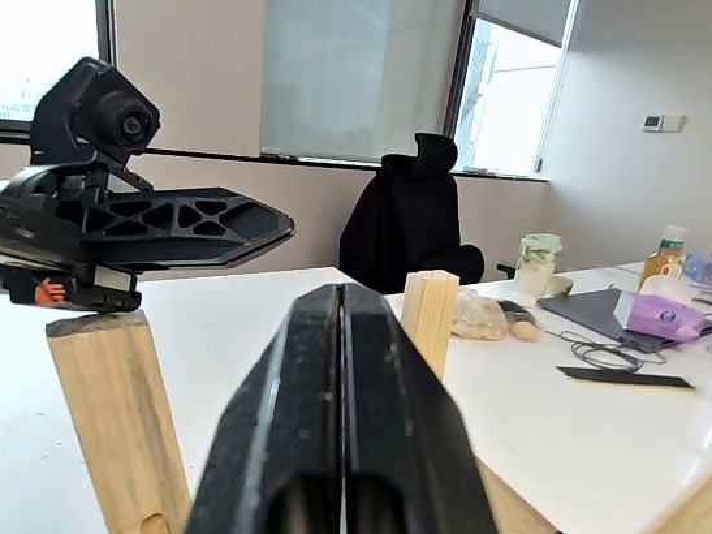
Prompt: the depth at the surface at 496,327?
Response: 65.1 centimeters

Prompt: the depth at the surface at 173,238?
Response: 16.6 centimeters

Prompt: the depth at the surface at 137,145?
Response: 21.8 centimeters

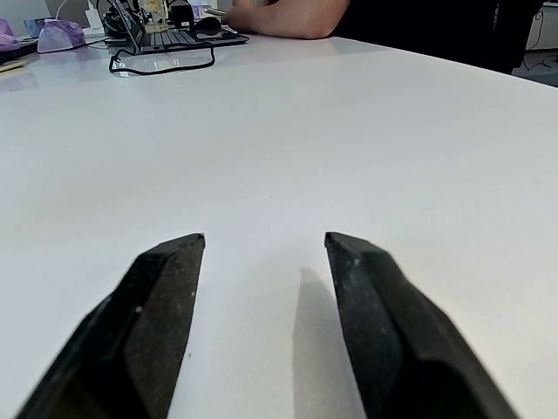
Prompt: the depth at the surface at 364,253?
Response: 7.3 centimeters

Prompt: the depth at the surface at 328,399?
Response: 8.1 centimeters

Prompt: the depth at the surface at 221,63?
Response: 46.6 centimeters

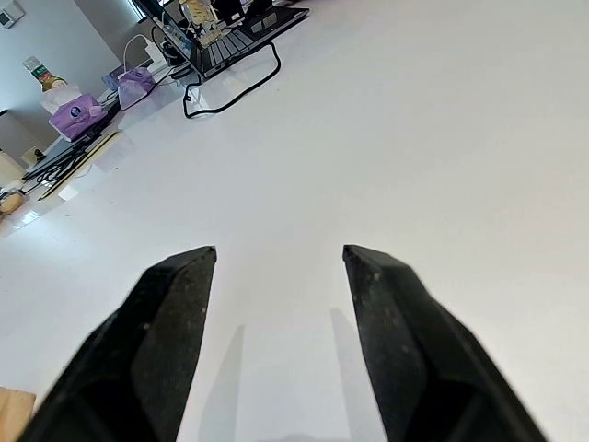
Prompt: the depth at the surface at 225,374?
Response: 12.5 centimeters

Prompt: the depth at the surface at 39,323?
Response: 21.5 centimeters

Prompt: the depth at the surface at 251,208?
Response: 19.8 centimeters

